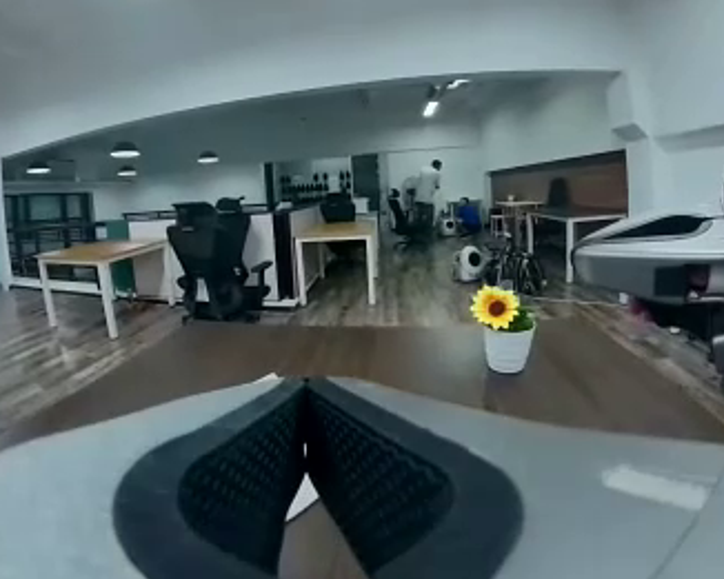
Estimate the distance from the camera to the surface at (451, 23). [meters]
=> 2.38 m
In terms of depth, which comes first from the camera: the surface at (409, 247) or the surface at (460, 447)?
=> The surface at (460, 447)
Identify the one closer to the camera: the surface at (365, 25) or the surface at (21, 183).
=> The surface at (365, 25)
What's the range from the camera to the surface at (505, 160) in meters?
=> 5.56 m
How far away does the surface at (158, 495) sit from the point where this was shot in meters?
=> 0.05 m
